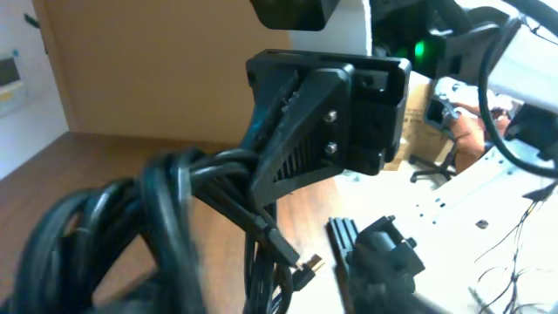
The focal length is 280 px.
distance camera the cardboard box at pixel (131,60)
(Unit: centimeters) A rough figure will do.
Roughly 78 cm.

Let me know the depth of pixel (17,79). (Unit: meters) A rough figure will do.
Roughly 0.65 m.

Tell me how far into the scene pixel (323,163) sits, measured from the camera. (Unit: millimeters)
Roughly 170 mm.

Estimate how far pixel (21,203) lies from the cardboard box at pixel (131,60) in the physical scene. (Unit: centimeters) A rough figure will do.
Roughly 43 cm.

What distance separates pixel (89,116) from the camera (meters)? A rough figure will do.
Roughly 0.85 m.

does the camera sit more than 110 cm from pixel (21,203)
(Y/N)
N.

